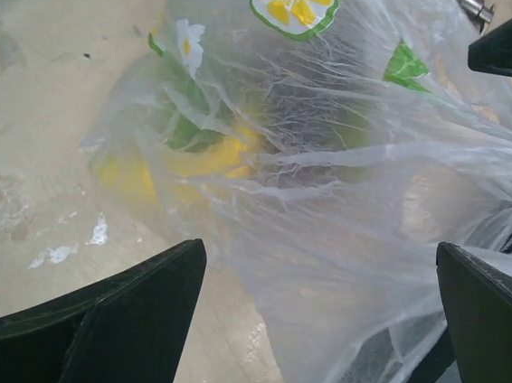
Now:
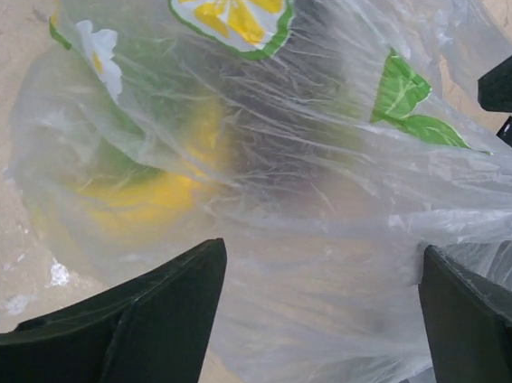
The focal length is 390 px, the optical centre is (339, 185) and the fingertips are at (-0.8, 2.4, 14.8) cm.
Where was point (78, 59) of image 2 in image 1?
[168, 59]
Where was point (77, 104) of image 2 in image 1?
[164, 88]
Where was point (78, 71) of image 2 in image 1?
[167, 69]
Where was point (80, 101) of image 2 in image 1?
[167, 85]
